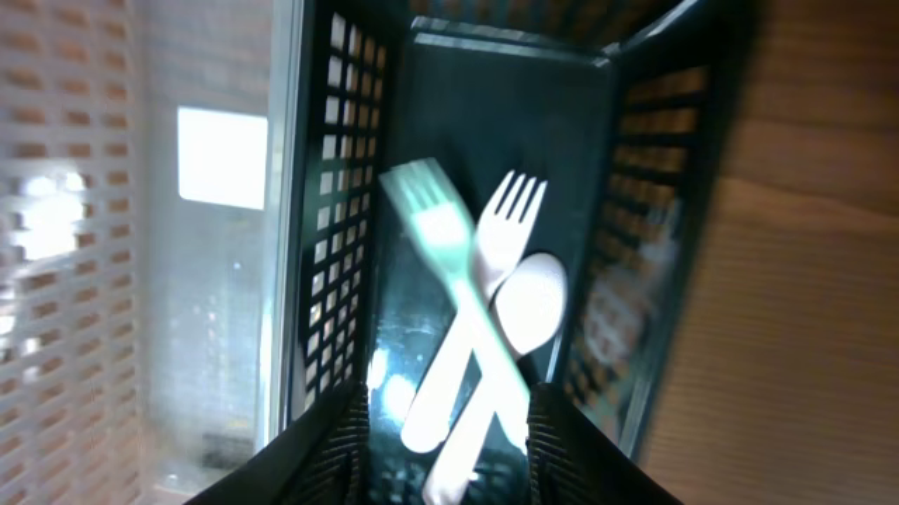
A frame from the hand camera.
**Which of the black container near (495,98) or the fork near (503,223) is nearest the gripper's fingertips?**
The nearer one: the fork.

